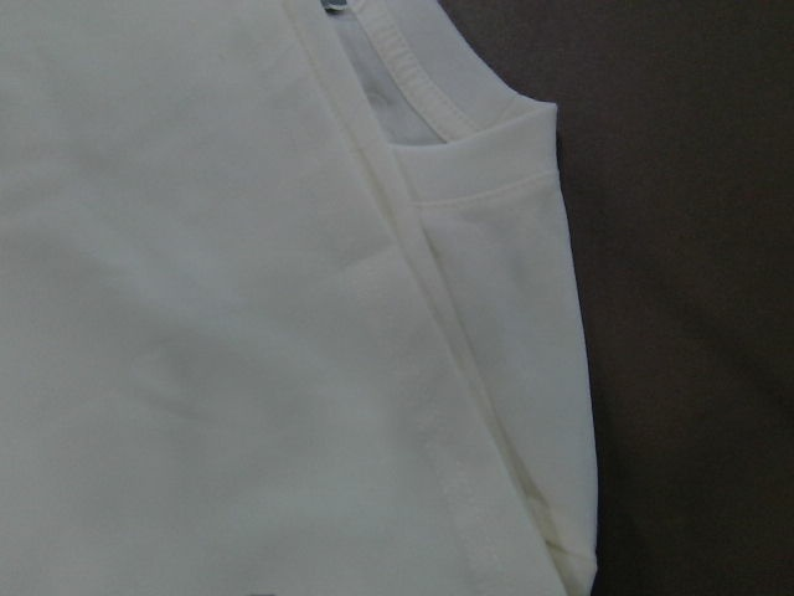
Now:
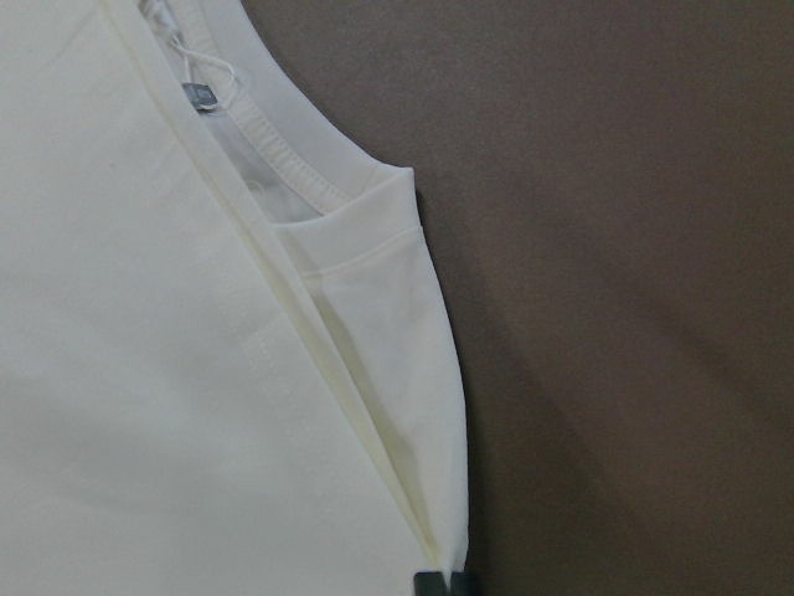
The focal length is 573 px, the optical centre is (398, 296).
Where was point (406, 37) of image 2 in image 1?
out of view
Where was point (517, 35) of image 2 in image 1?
out of view
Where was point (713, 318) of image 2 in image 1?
out of view
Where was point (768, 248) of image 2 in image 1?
out of view
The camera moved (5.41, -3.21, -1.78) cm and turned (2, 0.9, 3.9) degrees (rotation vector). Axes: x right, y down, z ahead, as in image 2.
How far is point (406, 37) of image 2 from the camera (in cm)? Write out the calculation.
Same point in image 1: out of view, so can't triangulate
Depth ≈ 22.6 cm
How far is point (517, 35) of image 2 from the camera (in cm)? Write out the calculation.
Same point in image 1: out of view, so can't triangulate
Depth ≈ 21.5 cm
